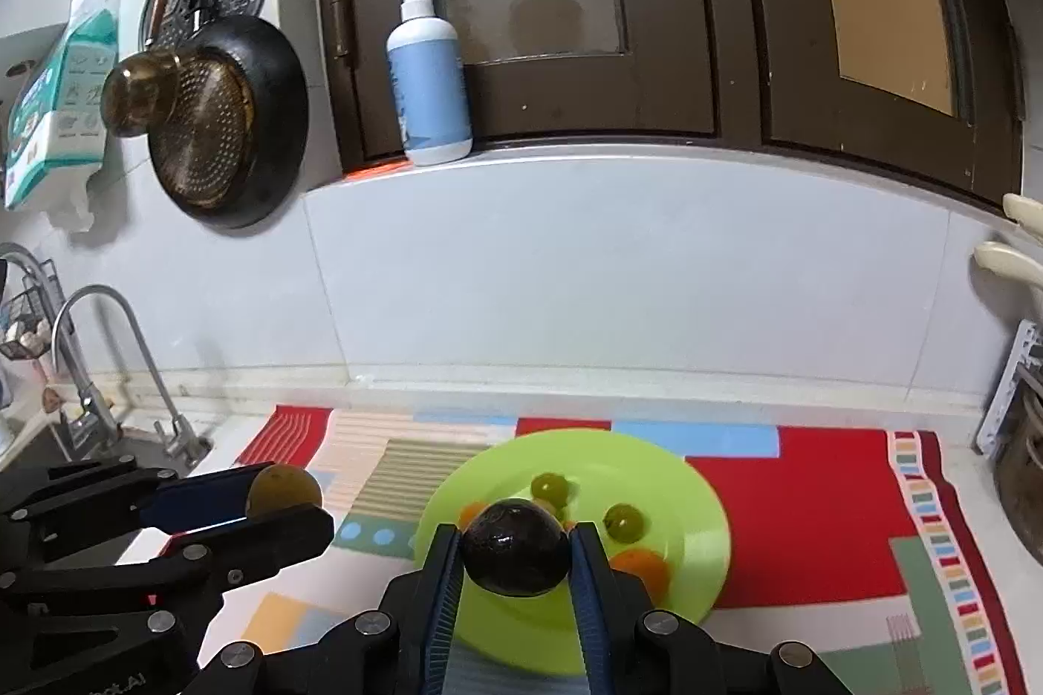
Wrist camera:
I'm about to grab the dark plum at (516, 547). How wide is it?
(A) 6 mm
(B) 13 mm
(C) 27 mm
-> C
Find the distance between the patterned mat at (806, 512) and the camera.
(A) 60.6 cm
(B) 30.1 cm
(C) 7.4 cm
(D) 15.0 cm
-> B
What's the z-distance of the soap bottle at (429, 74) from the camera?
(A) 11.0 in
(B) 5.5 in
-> A
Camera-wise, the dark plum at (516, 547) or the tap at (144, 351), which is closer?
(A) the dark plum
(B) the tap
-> A
